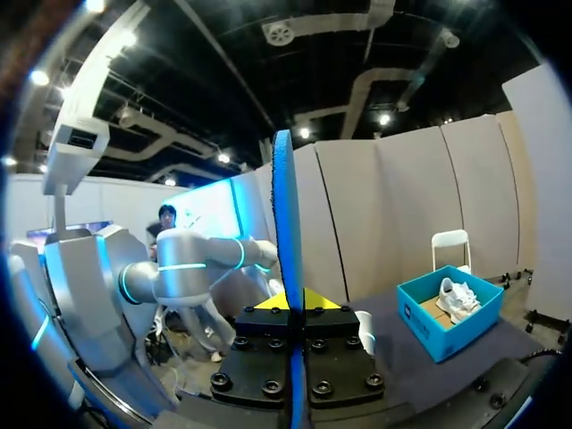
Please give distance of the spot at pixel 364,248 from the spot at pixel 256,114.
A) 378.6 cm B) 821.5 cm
A)
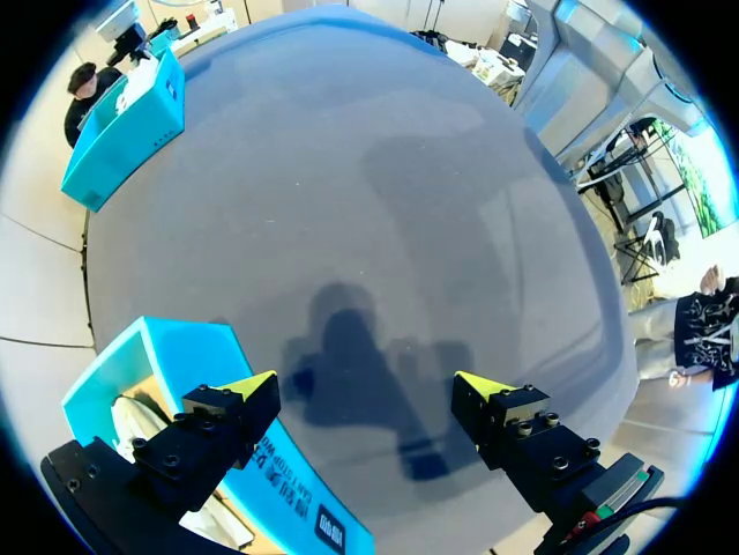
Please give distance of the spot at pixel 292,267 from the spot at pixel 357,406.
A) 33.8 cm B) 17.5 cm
B)
